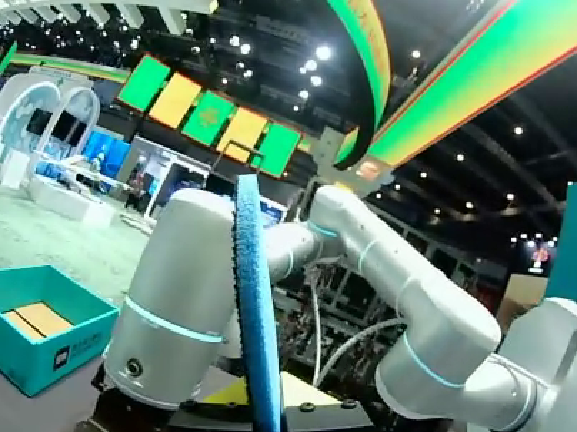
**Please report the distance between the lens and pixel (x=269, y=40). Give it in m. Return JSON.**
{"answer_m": 5.42}

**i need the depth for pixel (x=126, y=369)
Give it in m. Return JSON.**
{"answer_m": 0.19}

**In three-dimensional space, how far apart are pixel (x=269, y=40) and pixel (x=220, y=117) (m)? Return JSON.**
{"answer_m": 2.35}

